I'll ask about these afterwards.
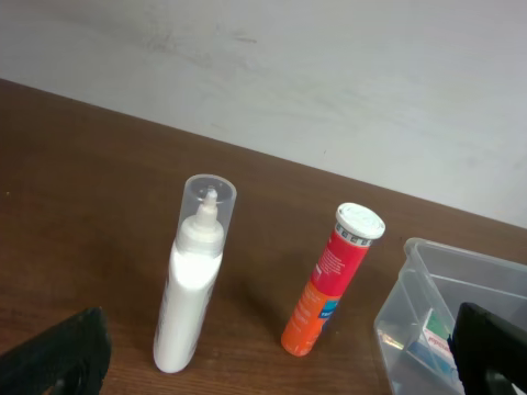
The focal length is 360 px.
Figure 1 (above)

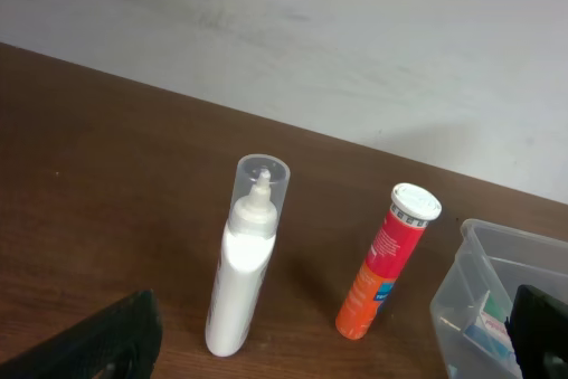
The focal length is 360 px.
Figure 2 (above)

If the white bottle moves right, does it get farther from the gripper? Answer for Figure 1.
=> No
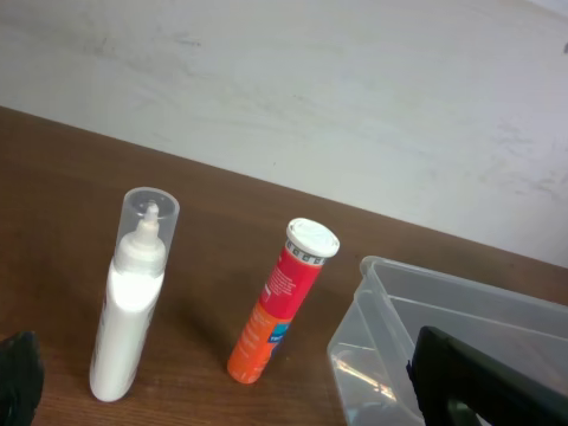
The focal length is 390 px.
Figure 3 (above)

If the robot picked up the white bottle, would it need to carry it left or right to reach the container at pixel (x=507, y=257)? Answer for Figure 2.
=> Right
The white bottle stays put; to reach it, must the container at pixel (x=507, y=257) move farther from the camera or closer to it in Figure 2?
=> Closer
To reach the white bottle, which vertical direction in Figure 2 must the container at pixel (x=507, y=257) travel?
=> Up
